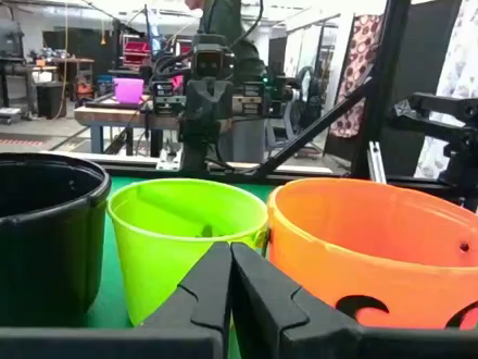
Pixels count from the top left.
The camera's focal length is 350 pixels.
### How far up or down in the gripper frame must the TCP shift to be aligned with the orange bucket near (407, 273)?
5.4 cm down

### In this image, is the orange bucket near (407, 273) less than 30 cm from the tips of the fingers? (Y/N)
Y

